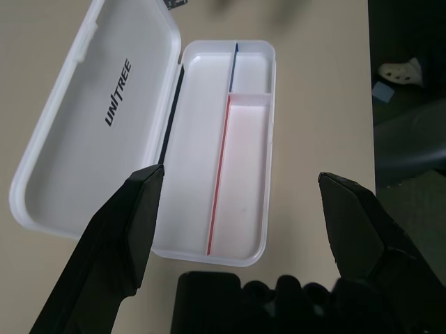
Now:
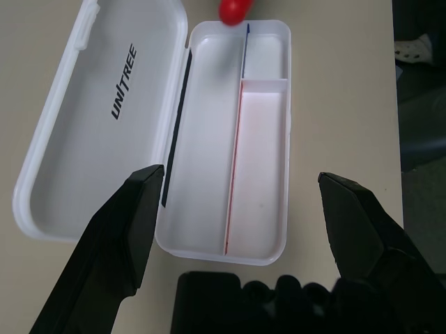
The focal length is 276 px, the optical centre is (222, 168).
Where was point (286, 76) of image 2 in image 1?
[270, 91]
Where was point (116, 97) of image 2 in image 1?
[110, 106]
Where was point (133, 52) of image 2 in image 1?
[128, 66]
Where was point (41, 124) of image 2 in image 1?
[39, 126]
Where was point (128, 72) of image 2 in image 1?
[122, 83]
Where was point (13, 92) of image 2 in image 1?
[16, 101]
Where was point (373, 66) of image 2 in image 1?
[350, 83]
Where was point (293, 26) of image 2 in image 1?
[278, 46]
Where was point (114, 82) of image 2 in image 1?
[109, 92]
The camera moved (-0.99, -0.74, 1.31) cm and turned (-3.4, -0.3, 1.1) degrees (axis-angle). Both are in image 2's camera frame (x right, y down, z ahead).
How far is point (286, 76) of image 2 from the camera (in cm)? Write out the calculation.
Match in image 1: (270, 91)
Lens distortion: small
With the camera's turn undone = (270, 91) rotated by (3.4, 0.3, -1.1) degrees = (271, 72)
Disparity in x = 271 - 286 = -15 px
Pixels from centre = 271 - 222 = 49 px
Depth = (focal length * move right - pixels from centre * move ahead) / disparity = (276 * (-0.99) - 49 * 1.31) / (-15) = (-273.24 - 64.19) / (-15) = -337.43 / (-15) = 22.5 cm
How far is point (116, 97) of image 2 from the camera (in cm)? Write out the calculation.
Match in image 1: (110, 106)
Lens distortion: small
With the camera's turn undone = (110, 106) rotated by (3.4, 0.3, -1.1) degrees = (109, 91)
Disparity in x = 109 - 116 = -7 px, too small to triangulate
Depth by eye ≈ 16.8 cm
